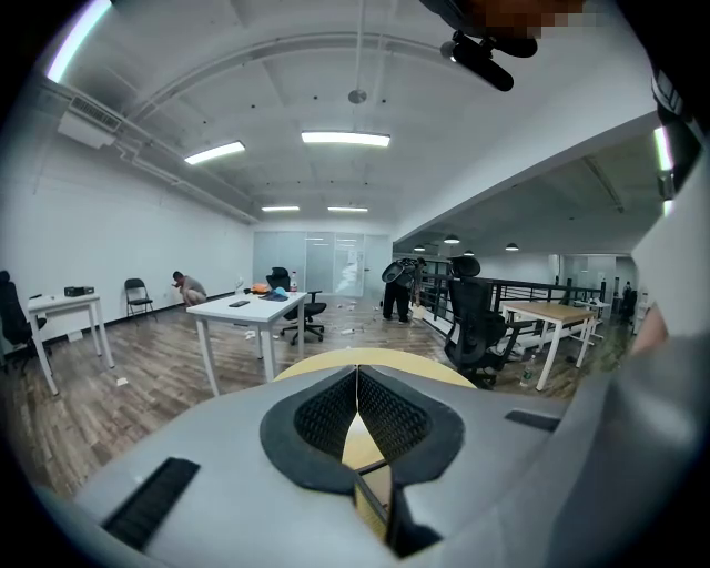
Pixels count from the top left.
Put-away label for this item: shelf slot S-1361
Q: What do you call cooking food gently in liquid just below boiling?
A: simmering
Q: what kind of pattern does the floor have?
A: wood-plank grain
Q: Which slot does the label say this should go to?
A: It should go to shelf slot S-1361.
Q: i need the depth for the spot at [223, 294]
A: about 15.4 feet
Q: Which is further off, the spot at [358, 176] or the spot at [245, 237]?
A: the spot at [245, 237]
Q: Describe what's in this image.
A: A fisheye view over a grey gripper shows a big white-walled office with desks, office chairs, litter on the floor, a person crouching by the left wall and another bending over further back.
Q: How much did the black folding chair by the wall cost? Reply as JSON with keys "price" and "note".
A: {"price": null, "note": "can't tell the price from a photo"}
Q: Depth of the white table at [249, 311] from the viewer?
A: about 3.0 feet
